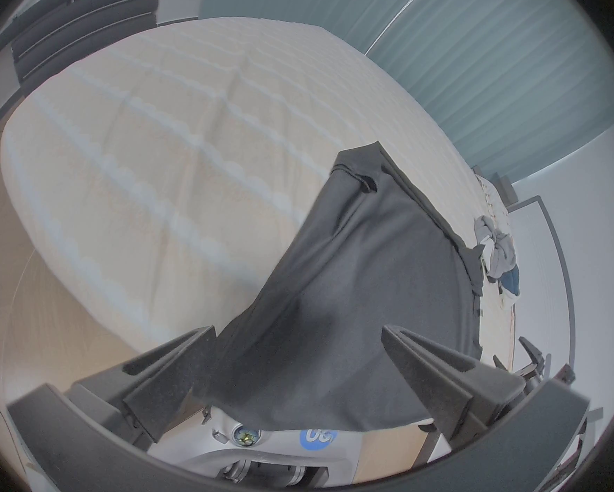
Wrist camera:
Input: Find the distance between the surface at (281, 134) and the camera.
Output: 200 mm
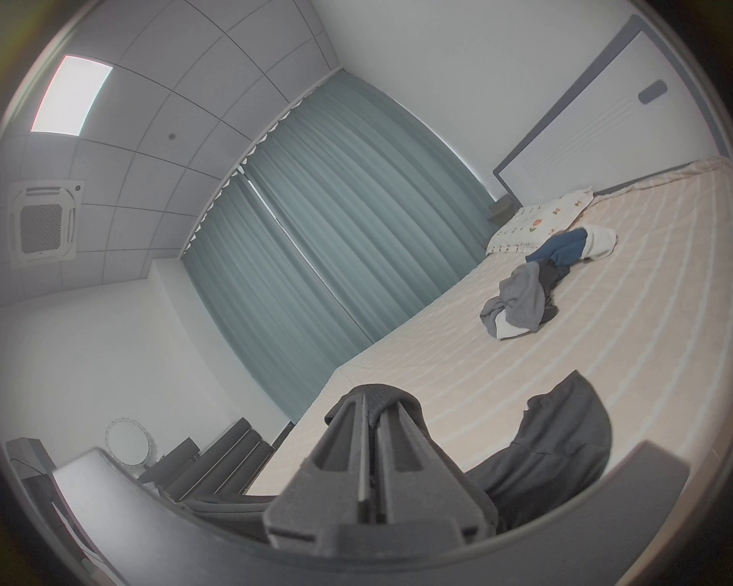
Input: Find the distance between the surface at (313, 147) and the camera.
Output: 1678 mm
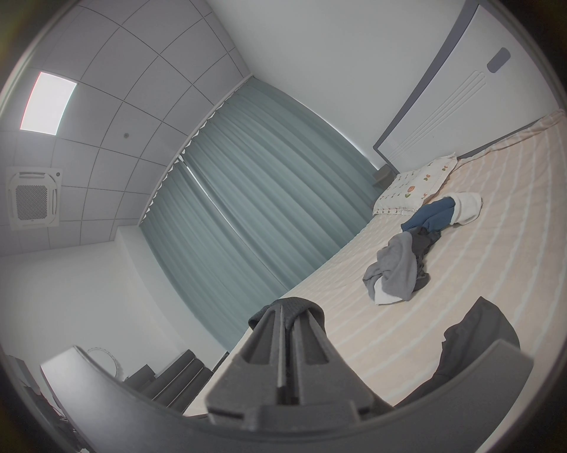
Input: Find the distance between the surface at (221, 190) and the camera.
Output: 1854 mm
